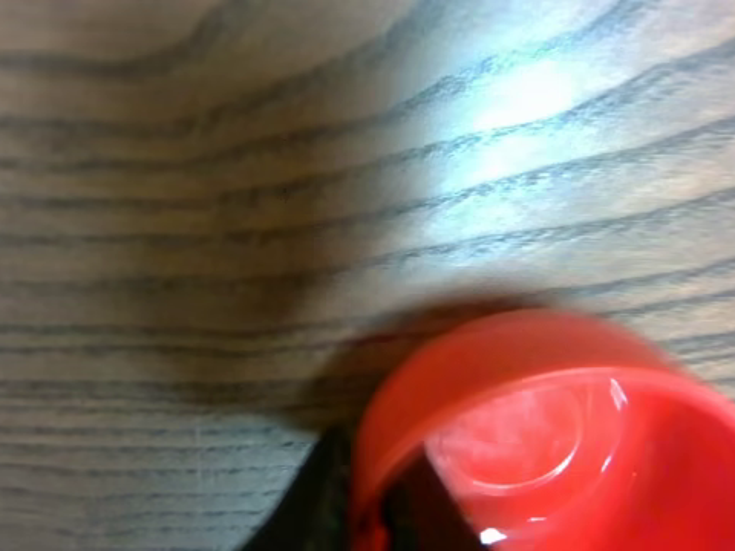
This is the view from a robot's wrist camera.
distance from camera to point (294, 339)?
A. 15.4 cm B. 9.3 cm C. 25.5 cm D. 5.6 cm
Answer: B
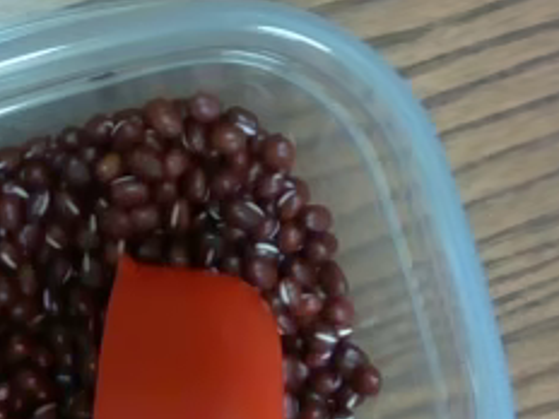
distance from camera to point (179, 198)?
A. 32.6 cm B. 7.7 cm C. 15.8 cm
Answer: C
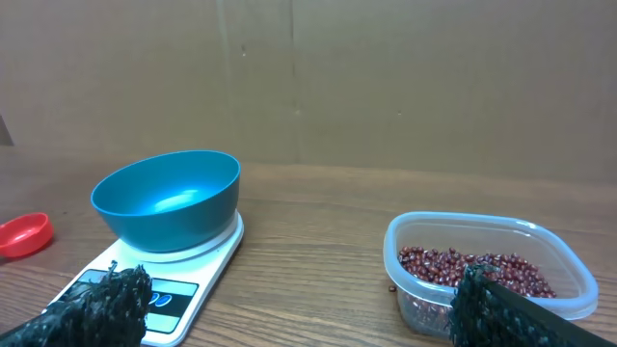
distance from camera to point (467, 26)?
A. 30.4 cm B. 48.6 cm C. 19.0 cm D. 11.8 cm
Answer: B
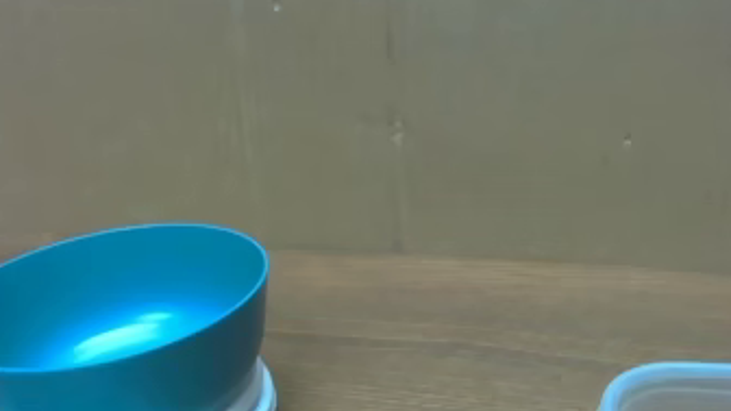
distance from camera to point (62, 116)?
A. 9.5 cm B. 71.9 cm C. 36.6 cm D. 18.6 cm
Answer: B
